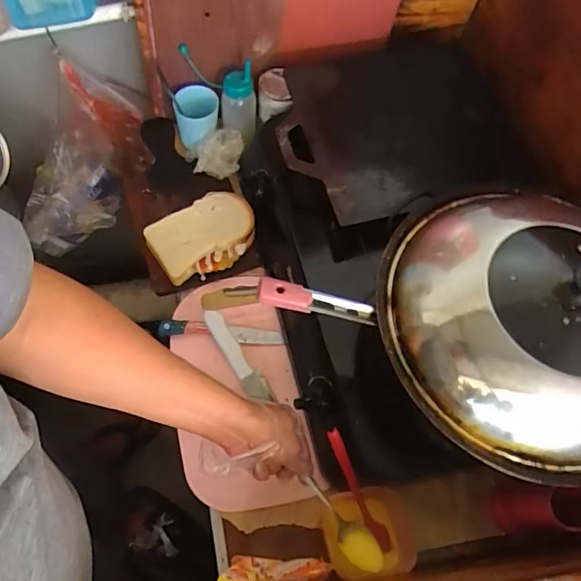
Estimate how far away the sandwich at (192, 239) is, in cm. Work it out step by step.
Edges: (158, 262), (253, 212)
True span ~ 16.7 cm
Span in pixels = sqrt((253 - 158)**2 + (262 - 212)**2) = 107 px
Focal length ~ 500 px
Distance from the camera = focal length * true span / span in pixels = 500 * 16.7 / 107 = 78.0 cm
